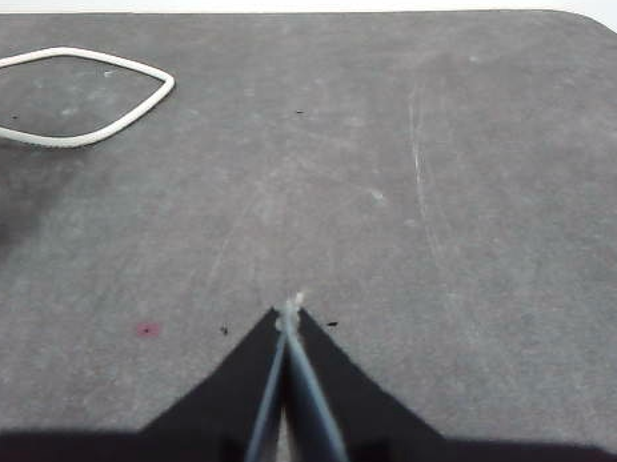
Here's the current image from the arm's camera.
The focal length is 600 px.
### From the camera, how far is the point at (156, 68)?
55.8 centimeters

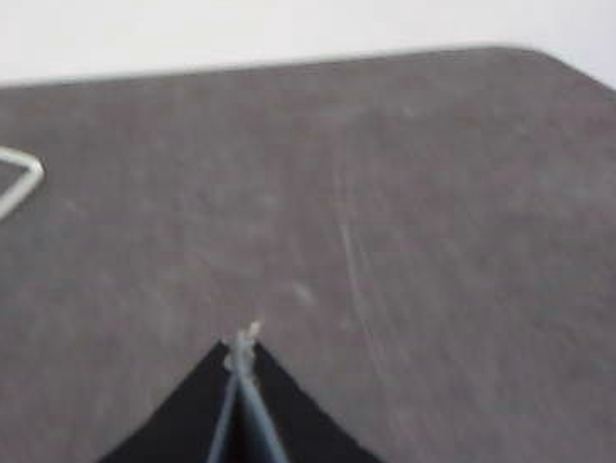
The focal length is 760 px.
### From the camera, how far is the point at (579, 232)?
46.2 centimeters

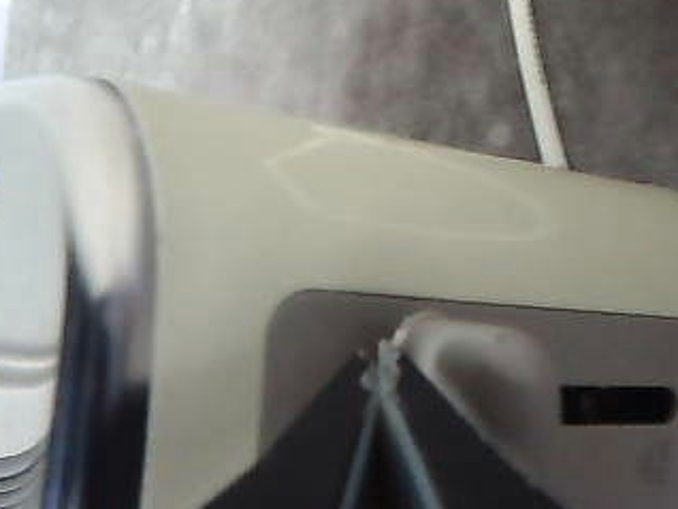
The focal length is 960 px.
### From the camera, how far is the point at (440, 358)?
15.1 centimeters

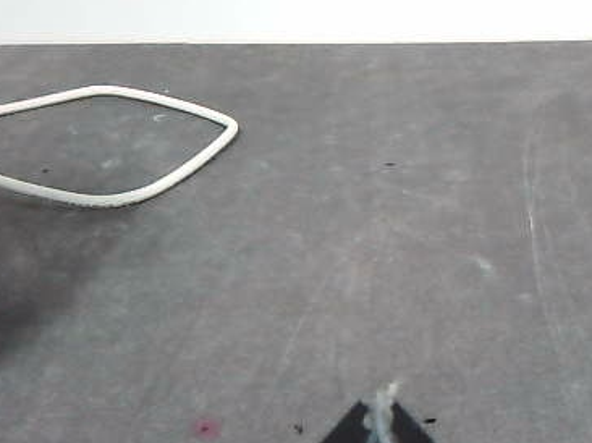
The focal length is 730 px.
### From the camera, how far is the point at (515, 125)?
54.4 centimeters

